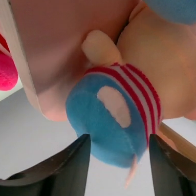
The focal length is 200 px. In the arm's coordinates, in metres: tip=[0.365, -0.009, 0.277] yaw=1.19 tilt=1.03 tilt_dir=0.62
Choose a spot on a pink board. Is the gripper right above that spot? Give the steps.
Pink board: pixel (63, 38)
Spot straight below the gripper: (69, 102)
Gap right in the picture ≈ 0.030 m, after correcting for the viewing angle (in raw pixels, the point is left of the landing spot)
Gap up in the picture ≈ 0.033 m
Picture right, in the arm's axes = (cos(yaw), sin(yaw)) = (cos(1.19), sin(1.19)) = (0.372, 0.928)
Picture up, in the arm's axes = (-sin(yaw), cos(yaw)) = (-0.928, 0.372)
Move = gap right × picture right + gap up × picture up = 0.030 × (0.372, 0.928) + 0.033 × (-0.928, 0.372) = (-0.019, 0.040) m
New position = tip + move = (0.365, -0.009) + (-0.019, 0.040) = (0.346, 0.031) m
Distance to move = √((-0.019)² + 0.040²) = 0.044 m
Lined up (within 0.02 m)? 0.044 ≥ 0.02, so no
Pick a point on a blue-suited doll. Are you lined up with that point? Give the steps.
Blue-suited doll: pixel (129, 114)
Spot straight below the gripper: (69, 102)
Gap right in the picture ≈ 0.016 m
Gap up in the picture ≈ 0.019 m, after correcting for the viewing angle (in raw pixels, the point is below the landing spot)
Picture right, in the arm's axes = (cos(yaw), sin(yaw)) = (cos(1.19), sin(1.19)) = (0.372, 0.928)
Picture up, in the arm's axes = (-sin(yaw), cos(yaw)) = (-0.928, 0.372)
Move = gap right × picture right + gap up × picture up = 0.016 × (0.372, 0.928) + 0.019 × (-0.928, 0.372) = (-0.012, 0.022) m
New position = tip + move = (0.365, -0.009) + (-0.012, 0.022) = (0.353, 0.013) m
Distance to move = √((-0.012)² + 0.022²) = 0.025 m
Lined up (within 0.02 m)? 0.025 ≥ 0.02, so no
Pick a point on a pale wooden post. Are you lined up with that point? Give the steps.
Pale wooden post: pixel (180, 142)
Spot straight below the gripper: (69, 102)
Gap right in the picture ≈ 0.044 m
Gap up in the picture ≈ -0.089 m
Picture right, in the arm's axes = (cos(yaw), sin(yaw)) = (cos(1.19), sin(1.19)) = (0.372, 0.928)
Picture up, in the arm's axes = (-sin(yaw), cos(yaw)) = (-0.928, 0.372)
Move = gap right × picture right + gap up × picture up = 0.044 × (0.372, 0.928) + (-0.089) × (-0.928, 0.372) = (0.099, 0.008) m
New position = tip + move = (0.365, -0.009) + (0.099, 0.008) = (0.464, -0.001) m
Distance to move = √(0.099² + 0.008²) = 0.099 m
Lined up (within 0.02 m)? 0.099 ≥ 0.02, so no
